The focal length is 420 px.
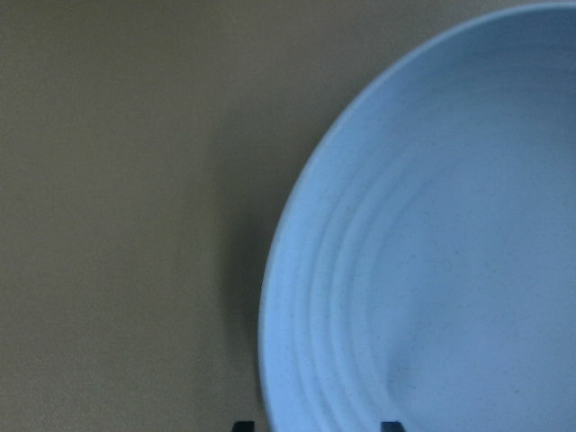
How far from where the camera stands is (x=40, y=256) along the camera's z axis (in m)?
0.15

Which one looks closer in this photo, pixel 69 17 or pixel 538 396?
pixel 69 17

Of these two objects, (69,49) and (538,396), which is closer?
(69,49)

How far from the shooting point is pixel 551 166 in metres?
0.17

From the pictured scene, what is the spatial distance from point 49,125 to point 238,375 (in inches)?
4.62

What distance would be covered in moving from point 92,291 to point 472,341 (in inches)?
6.04

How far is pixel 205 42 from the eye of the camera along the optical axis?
0.509ft

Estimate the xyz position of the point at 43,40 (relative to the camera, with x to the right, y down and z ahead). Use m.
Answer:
(-0.087, -0.063, 0.148)

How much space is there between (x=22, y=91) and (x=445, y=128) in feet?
0.51

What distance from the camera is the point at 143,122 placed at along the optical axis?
15.4cm

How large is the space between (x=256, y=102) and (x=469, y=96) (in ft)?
0.27

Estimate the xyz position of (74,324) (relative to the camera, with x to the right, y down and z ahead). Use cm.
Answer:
(-8.0, 4.0, 15.6)

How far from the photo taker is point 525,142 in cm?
17.1

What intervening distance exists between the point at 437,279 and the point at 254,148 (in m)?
0.09

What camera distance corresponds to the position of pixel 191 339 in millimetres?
162

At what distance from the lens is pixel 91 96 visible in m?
0.15

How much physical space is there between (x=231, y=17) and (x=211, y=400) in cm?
14.8

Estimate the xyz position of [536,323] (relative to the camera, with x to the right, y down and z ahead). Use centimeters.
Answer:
(10.6, 4.5, 17.8)

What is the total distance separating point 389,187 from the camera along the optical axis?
16.3cm

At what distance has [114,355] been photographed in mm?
159

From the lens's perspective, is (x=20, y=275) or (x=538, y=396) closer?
(x=20, y=275)
